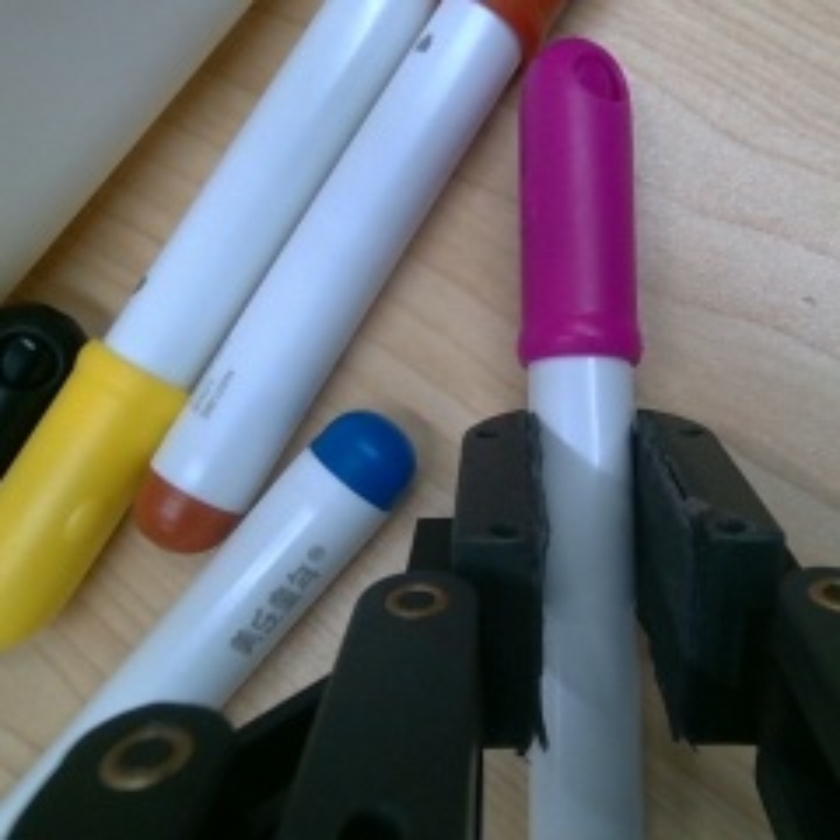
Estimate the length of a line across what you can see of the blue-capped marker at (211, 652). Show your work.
Actual size ≈ 1.4 cm
Opposite edges: (168, 614), (244, 681)
Size in the image = √((244 − 168)² + (681 − 614)²) = 101 px
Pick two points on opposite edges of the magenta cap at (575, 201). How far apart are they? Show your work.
Actual size ≈ 1.3 cm
Opposite edges: (519, 201), (631, 201)
Size in the image = 631 − 519 = 112 px
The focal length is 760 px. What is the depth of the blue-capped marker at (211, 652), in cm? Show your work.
Distance from the camera = focal length × actual size / size in the image = 760 × 1.4 / 101 = 10.5 cm
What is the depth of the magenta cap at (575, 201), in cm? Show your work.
Distance from the camera = focal length × actual size / size in the image = 760 × 1.3 / 112 = 8.8 cm
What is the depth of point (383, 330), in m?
0.118
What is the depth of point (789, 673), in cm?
6.7
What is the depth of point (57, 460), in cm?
10.6
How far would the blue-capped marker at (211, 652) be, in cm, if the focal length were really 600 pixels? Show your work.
Distance from the camera = focal length × actual size / size in the image = 600 × 1.4 / 101 = 8.3 cm
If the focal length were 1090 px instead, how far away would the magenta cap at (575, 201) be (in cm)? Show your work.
Distance from the camera = focal length × actual size / size in the image = 1090 × 1.3 / 112 = 12.7 cm
